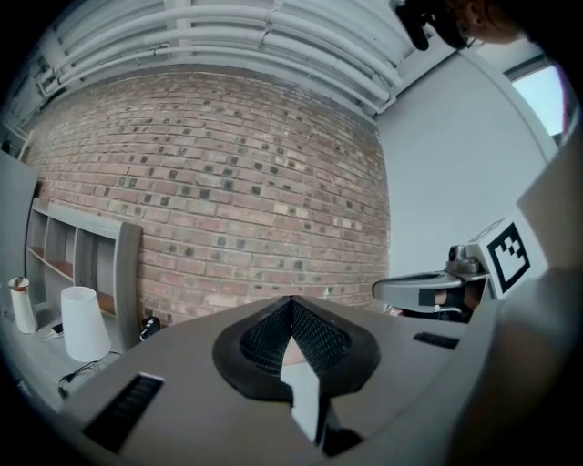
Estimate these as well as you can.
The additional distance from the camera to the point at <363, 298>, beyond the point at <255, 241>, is 6.9 inches.
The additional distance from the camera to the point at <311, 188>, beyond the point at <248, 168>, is 3.9 inches.
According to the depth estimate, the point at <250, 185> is 21.9 inches from the camera.
